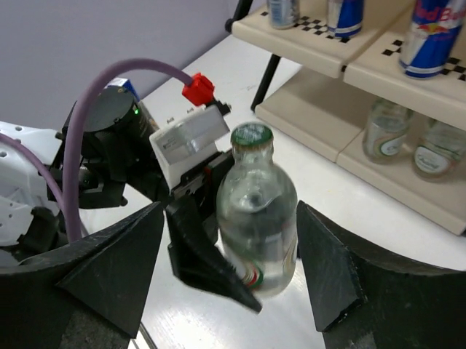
**How far does the bottle located at (256, 196) sit to either side of the jaws (centimetres)?**
1.7 cm right, approximately.

**what's the forward distance to the bottle located at (256, 196) from the fingertips along the gripper's pointing direction
(Unit: centimetres)**
Approx. 3.2 cm.

